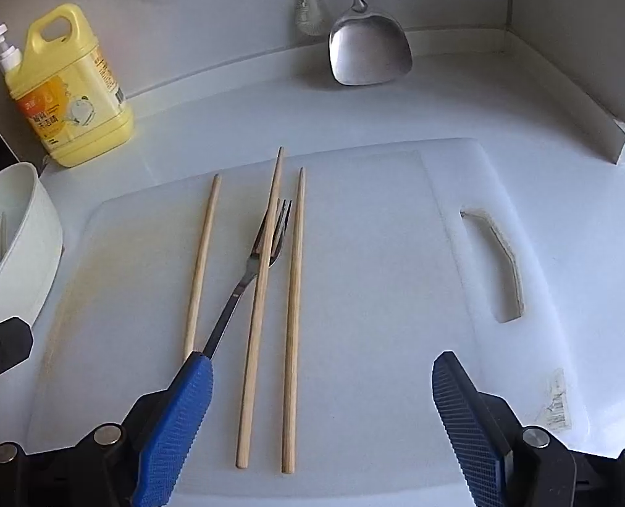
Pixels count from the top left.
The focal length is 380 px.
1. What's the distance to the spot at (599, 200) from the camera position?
26.1 centimetres
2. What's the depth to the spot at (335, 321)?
23.2 centimetres
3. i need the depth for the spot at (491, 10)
40.9 centimetres
